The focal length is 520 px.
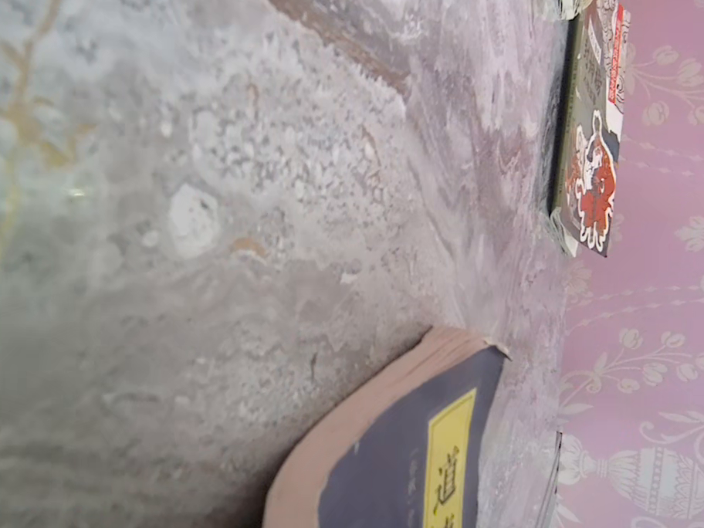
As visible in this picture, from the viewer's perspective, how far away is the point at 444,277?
190 mm

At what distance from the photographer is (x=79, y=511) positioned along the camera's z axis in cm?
6.1

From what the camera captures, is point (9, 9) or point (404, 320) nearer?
point (9, 9)

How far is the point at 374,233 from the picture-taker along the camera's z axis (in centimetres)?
13.4

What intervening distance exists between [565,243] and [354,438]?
429 millimetres

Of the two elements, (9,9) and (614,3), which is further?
(614,3)

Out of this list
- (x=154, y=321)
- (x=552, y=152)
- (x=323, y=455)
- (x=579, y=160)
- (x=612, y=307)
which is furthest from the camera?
(x=612, y=307)

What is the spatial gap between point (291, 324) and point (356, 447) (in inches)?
1.18

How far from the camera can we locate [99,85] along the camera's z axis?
0.196 feet

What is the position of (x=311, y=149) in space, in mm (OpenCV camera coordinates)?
(-9, -21, 104)

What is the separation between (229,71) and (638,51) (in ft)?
2.096

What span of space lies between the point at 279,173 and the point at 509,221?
215 millimetres

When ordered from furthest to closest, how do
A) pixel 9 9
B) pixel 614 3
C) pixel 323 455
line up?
1. pixel 614 3
2. pixel 323 455
3. pixel 9 9

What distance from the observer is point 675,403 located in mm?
635

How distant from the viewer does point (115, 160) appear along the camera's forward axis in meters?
0.062

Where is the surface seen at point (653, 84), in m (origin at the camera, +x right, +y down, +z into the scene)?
(0.315, -0.178, 0.601)

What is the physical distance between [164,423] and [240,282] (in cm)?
2.5

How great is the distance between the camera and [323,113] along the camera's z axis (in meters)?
0.107

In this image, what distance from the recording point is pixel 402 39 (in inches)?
5.51

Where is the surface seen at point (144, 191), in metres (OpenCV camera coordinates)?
(-0.028, -0.009, 0.067)

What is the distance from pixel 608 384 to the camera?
26.02 inches

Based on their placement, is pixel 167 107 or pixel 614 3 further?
pixel 614 3
